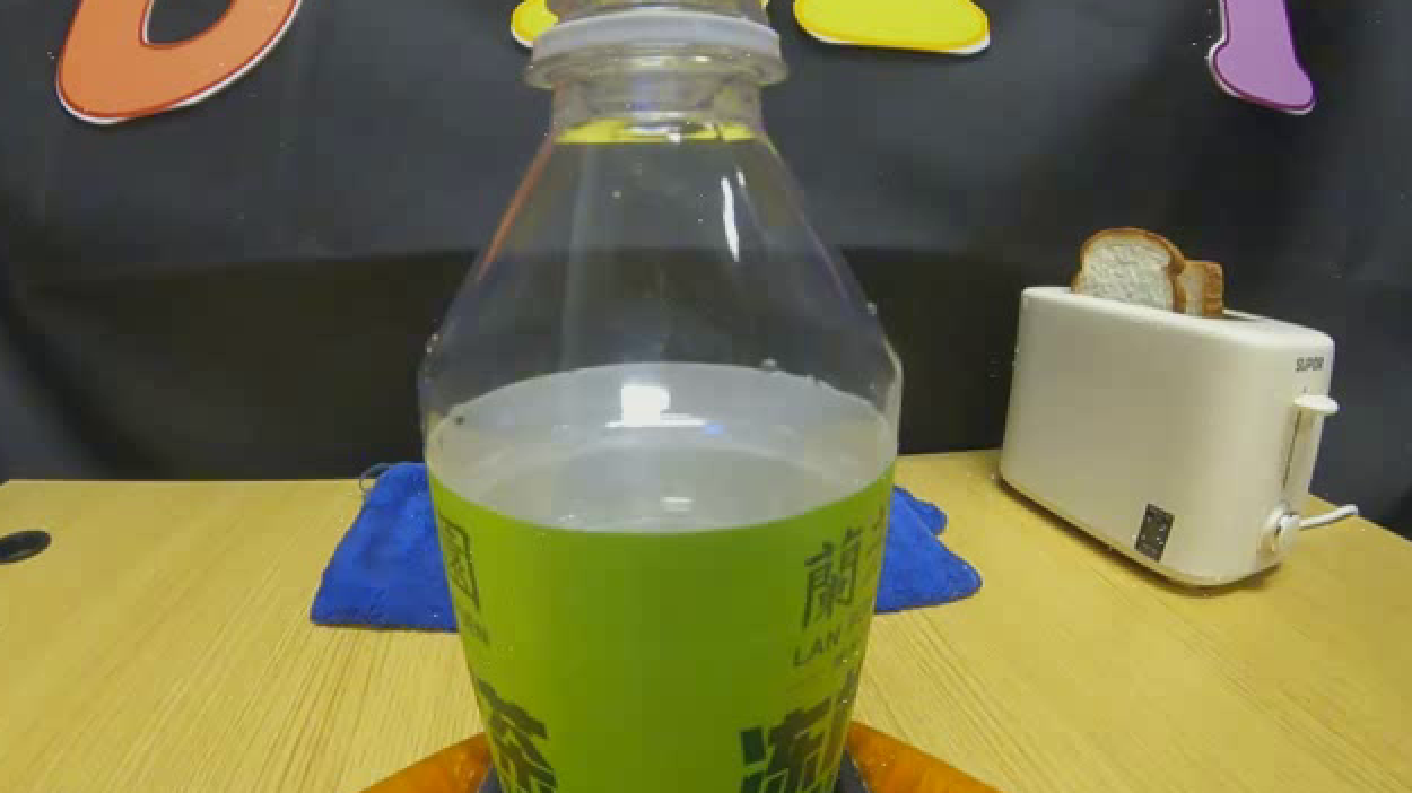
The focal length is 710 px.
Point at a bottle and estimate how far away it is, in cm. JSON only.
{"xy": [665, 371], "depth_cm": 7.0}
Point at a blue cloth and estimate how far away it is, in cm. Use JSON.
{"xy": [382, 586], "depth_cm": 31.9}
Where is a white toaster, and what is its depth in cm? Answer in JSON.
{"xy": [1175, 405], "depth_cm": 29.0}
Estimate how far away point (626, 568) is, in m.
0.067
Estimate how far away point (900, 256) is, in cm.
44.4
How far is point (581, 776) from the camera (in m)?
0.079
